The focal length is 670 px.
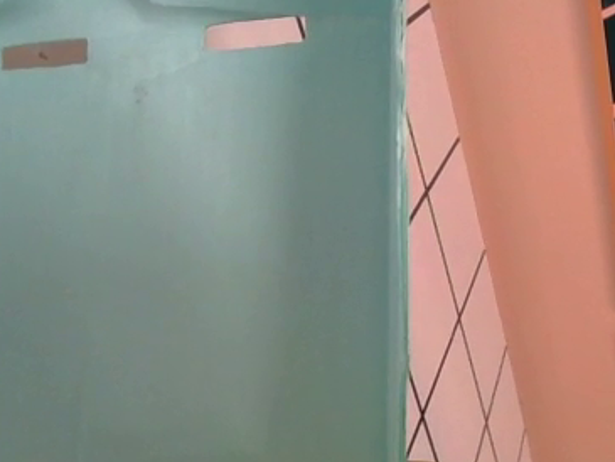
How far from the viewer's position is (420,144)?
426mm

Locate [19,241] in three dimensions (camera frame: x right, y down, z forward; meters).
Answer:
(-0.068, 0.003, 0.166)

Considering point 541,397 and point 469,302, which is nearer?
point 469,302

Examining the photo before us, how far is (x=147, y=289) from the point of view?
0.159 metres

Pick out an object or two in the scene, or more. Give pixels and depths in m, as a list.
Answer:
- paper box (125, 282): 0.160 m

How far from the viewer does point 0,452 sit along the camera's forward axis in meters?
0.153

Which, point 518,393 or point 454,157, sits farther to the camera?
point 518,393

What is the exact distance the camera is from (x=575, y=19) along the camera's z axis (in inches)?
18.30

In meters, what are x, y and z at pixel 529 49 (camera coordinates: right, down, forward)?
(0.166, -0.135, 0.487)

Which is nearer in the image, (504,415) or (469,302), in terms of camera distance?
(469,302)

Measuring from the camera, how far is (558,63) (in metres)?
0.483

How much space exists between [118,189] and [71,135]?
0.018 meters

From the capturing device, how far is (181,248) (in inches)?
6.29

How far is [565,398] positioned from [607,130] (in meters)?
0.273

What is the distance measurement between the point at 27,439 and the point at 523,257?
48.4 cm

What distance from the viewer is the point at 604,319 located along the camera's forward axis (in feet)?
1.852

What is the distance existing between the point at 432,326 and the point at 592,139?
0.210 m

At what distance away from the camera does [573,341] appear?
58.6cm
